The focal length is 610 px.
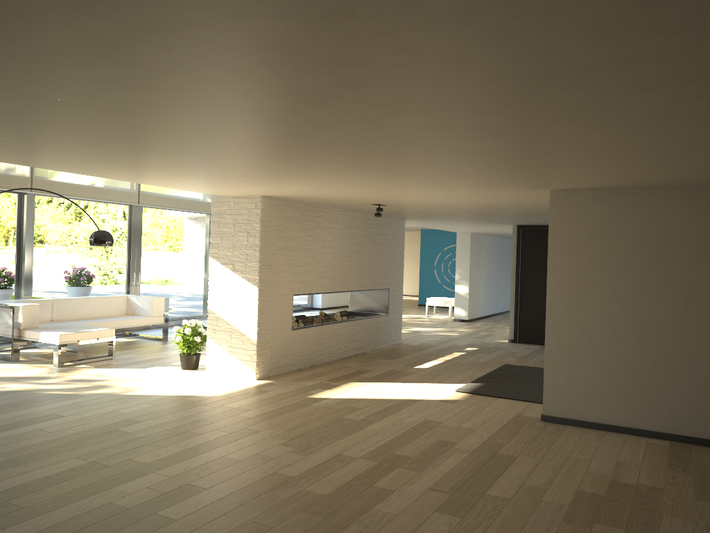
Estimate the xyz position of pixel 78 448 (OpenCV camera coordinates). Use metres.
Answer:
(-1.84, 1.26, 4.09)

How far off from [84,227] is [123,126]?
6886 millimetres

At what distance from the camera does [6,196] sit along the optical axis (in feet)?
27.4

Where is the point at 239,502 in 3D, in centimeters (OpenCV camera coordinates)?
(-62, 131, 330)

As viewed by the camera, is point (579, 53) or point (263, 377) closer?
point (579, 53)

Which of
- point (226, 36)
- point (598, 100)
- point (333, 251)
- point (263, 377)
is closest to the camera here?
point (226, 36)

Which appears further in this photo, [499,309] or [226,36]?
[499,309]

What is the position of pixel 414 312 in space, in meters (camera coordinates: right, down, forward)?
(1.48, 1.35, 15.39)

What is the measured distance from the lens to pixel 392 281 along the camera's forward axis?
30.8 feet

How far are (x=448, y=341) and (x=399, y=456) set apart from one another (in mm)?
6140

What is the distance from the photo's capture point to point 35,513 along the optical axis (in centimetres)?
308

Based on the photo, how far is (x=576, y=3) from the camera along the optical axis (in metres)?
1.47

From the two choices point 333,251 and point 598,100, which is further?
point 333,251

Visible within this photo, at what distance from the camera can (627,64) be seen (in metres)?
1.90

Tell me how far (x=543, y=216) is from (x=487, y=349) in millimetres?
2352

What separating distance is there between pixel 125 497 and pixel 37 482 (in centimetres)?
58

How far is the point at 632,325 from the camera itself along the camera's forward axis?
486cm

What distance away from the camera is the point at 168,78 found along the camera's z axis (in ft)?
7.25

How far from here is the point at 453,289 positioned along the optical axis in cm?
1714

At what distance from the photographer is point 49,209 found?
8807 millimetres

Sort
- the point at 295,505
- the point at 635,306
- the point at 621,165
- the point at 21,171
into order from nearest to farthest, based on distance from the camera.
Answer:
the point at 295,505 → the point at 621,165 → the point at 635,306 → the point at 21,171

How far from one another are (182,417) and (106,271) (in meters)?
5.48

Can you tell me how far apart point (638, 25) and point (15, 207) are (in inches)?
344
